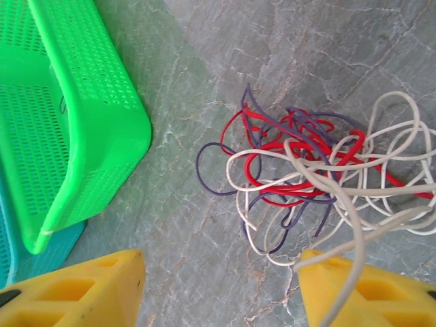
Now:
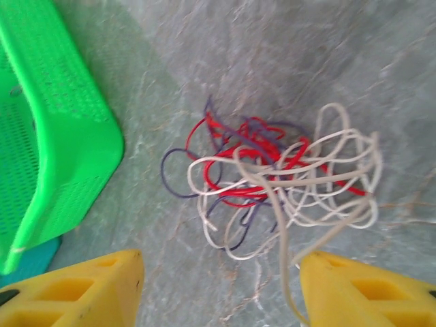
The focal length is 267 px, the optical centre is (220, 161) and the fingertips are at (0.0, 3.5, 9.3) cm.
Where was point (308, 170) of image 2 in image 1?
[362, 168]
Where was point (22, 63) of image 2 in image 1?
[55, 46]
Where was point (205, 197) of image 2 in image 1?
[245, 194]
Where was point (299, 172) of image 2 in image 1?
[351, 170]
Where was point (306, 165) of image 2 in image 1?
[361, 161]
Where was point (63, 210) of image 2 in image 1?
[90, 196]
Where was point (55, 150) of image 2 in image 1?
[85, 137]
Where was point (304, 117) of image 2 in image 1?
[355, 113]
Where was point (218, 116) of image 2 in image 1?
[259, 106]
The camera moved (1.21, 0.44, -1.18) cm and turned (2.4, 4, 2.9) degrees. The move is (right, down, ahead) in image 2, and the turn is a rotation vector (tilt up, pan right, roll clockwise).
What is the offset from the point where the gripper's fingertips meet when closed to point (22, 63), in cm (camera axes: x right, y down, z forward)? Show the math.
In image 1: (55, 46)
Lens distortion: small
Without the rotation = (55, 46) rotated by (-2.4, -4, -2.9) degrees = (26, 63)
Shift in x = 26 - 22 = 4 px, too small to triangulate
Depth by eye: about 22.6 cm
Right of the camera: about -17.0 cm
Down from the camera: about -8.4 cm
Offset = (right, down, depth) - fingertips = (-17.0, -8.4, 22.6) - (0.0, 3.5, 9.3) = (-17.0, -11.9, 13.3) cm
Between the fingers? no
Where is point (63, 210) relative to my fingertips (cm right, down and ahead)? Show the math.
In image 1: (90, 196)
Lens distortion: small
Without the rotation = (90, 196) rotated by (-2.4, -4, -2.9) degrees = (67, 216)
Shift in y = 216 - 210 = 6 px, too small to triangulate
Depth by eye: about 29.5 cm
Right of the camera: about -17.5 cm
Down from the camera: about 5.5 cm
Offset = (right, down, depth) - fingertips = (-17.5, 5.5, 29.5) - (0.0, 3.5, 9.3) = (-17.5, 2.0, 20.2) cm
Between the fingers? no
